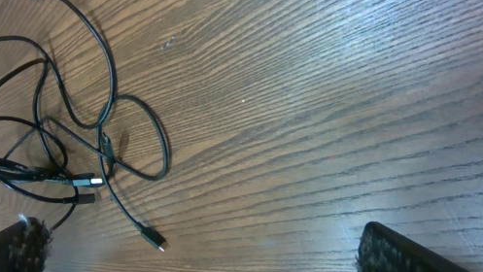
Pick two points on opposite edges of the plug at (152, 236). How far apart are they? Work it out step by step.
Real span ~ 3.5 cm
Edge pixels: (141, 227), (166, 248)
Span in the image = sqrt((166 - 141)**2 + (248 - 227)**2) = 33 px
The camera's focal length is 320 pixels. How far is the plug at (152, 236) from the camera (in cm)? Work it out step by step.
Distance = focal length * real span / span in the image = 320 * 3.5 / 33 = 33.9 cm
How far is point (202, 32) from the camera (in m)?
0.242
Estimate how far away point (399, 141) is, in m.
0.185
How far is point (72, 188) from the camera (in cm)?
40.7
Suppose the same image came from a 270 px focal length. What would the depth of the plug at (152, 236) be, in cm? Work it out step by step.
Distance = focal length * real span / span in the image = 270 * 3.5 / 33 = 28.6 cm
